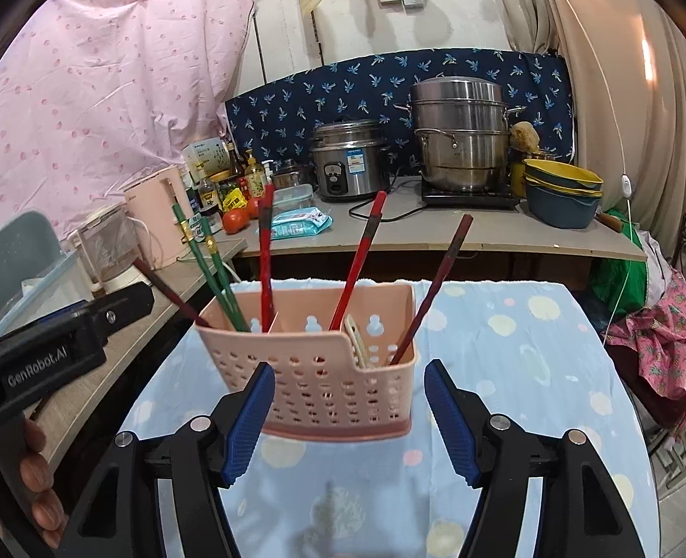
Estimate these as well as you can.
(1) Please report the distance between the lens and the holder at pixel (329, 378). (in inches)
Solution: 8.4 in
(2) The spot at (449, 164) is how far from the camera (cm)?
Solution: 67.6 cm
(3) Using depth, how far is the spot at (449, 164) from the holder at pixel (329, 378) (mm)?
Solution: 668 mm
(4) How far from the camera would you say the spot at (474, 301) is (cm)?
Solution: 41.5 cm
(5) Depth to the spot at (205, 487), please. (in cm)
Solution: 4.9 cm
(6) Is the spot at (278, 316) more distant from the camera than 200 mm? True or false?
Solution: True
